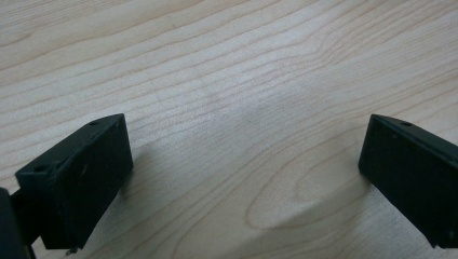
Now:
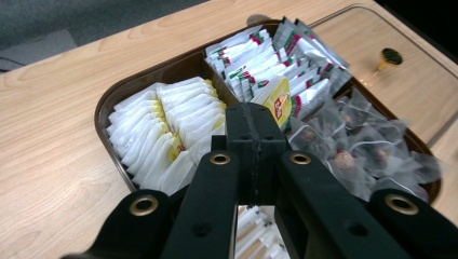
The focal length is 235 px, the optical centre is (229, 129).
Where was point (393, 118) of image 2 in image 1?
out of view
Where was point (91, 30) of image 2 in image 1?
out of view
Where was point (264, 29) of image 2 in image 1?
out of view
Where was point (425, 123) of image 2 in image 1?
out of view
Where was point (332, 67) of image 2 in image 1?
out of view
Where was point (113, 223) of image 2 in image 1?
on the gripper
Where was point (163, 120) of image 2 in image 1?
out of view
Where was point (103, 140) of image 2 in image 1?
out of view
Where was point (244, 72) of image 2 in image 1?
out of view
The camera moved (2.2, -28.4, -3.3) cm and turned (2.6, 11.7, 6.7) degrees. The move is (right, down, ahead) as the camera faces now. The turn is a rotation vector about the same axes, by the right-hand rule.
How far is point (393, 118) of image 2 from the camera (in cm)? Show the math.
In image 1: out of view, so can't triangulate
Depth ~ 23.9 cm
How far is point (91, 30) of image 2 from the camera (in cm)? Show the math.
In image 1: out of view, so can't triangulate
Depth ~ 116.6 cm
